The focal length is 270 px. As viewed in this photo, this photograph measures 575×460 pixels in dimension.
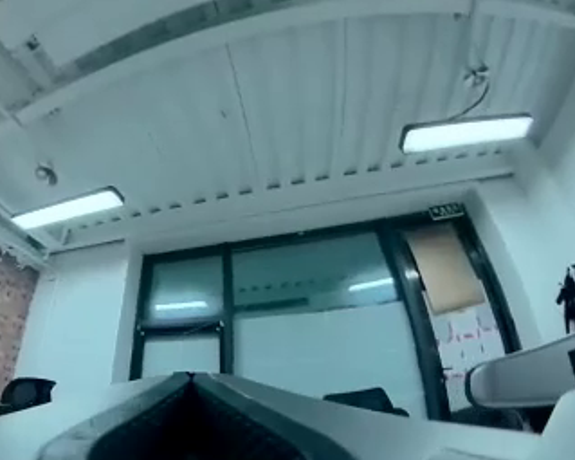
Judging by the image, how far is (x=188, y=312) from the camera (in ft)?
7.881

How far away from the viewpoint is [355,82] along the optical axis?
1873 millimetres

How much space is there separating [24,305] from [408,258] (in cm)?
403.7

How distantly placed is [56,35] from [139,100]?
0.755m

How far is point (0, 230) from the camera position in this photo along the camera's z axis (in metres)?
1.713

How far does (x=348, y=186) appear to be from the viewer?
2611 mm

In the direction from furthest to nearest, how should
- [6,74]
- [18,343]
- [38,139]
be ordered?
[18,343] → [38,139] → [6,74]

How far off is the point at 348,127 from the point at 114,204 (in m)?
1.926

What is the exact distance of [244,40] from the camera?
1471 millimetres

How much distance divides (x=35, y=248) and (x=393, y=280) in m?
3.832

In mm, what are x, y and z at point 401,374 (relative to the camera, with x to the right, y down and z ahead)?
(980, 1127, 2119)

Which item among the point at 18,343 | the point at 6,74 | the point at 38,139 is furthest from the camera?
the point at 18,343

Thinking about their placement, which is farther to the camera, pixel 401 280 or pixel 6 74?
pixel 401 280

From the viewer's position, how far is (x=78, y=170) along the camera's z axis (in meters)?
1.849

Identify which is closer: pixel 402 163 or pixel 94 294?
pixel 94 294

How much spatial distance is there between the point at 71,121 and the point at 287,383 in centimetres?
269.4

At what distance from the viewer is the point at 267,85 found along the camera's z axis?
1.760 m

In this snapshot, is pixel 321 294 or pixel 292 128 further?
pixel 321 294

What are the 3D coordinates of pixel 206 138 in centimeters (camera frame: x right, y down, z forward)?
(-59.1, -72.3, 197.9)

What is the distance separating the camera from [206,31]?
1202 mm

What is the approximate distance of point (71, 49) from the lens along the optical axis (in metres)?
0.905

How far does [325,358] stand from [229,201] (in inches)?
64.92

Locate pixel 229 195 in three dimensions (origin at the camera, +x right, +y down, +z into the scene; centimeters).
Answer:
(-53.9, -33.6, 257.1)
